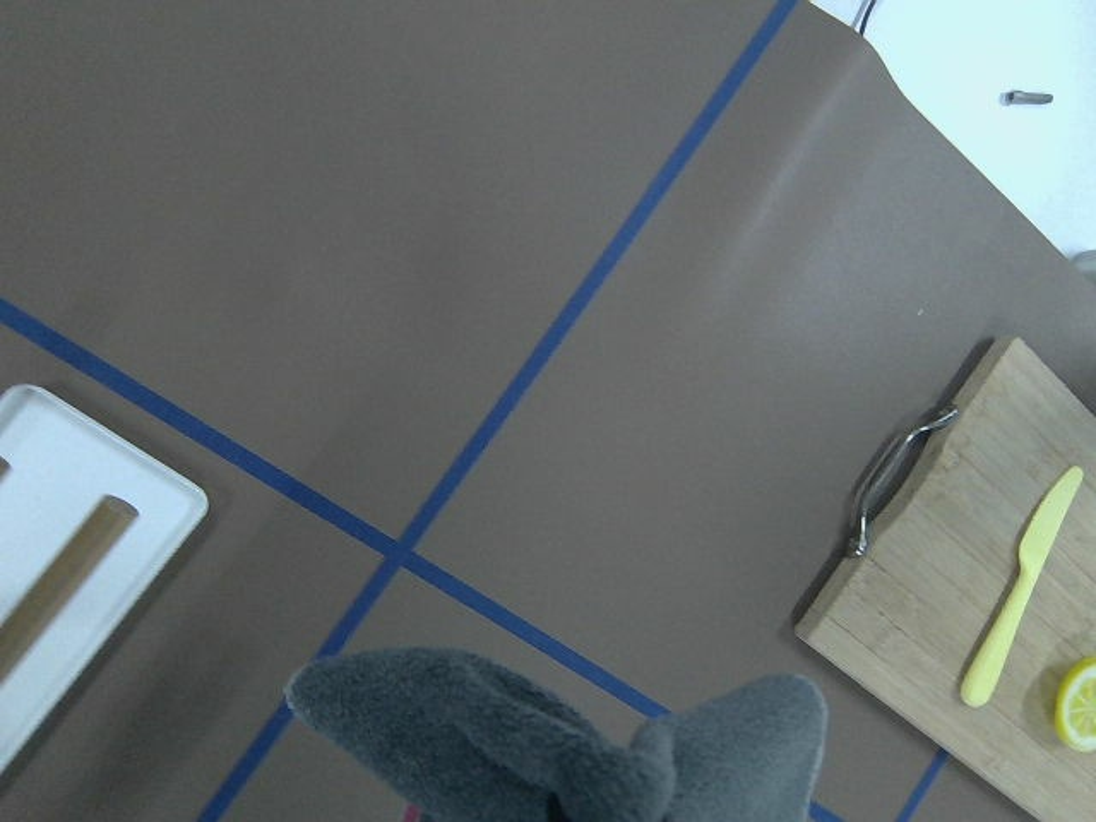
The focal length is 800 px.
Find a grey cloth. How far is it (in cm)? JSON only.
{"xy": [470, 740], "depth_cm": 12.5}
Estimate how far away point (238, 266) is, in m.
0.399
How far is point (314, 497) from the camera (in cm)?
41.8
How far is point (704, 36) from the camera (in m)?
0.452
